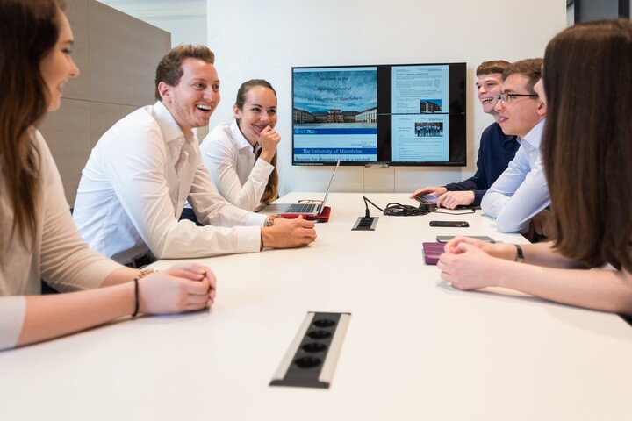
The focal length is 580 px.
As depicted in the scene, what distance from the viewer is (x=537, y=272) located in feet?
4.25

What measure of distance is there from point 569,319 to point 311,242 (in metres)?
1.03

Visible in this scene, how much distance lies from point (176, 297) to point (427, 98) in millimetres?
3366

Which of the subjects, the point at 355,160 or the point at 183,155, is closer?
the point at 183,155

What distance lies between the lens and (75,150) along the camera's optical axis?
3760mm

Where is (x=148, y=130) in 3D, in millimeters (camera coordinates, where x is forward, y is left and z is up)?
(1922, 551, 265)

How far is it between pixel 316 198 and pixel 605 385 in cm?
314

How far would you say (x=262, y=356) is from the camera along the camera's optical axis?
3.19 feet

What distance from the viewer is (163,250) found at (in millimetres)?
1801

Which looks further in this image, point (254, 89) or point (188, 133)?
point (254, 89)

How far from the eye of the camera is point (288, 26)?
4.35m

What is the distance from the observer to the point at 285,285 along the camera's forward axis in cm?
146

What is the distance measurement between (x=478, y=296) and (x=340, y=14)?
11.0 feet

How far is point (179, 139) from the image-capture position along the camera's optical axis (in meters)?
2.21

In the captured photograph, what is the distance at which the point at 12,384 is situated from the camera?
0.86 meters

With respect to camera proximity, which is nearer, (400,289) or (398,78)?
(400,289)

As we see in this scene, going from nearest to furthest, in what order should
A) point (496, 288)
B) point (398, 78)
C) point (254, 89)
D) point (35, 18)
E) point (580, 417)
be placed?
point (580, 417), point (35, 18), point (496, 288), point (254, 89), point (398, 78)

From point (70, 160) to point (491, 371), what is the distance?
342 cm

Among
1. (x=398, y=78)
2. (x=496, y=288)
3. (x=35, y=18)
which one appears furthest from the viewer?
(x=398, y=78)

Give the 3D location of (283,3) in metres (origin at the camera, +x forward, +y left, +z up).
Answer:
(4.33, 0.24, 1.54)

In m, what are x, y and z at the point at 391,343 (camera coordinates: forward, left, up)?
(1.04, -0.13, -0.24)

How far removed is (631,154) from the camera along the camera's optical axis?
3.85ft

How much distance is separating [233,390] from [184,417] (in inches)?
3.9
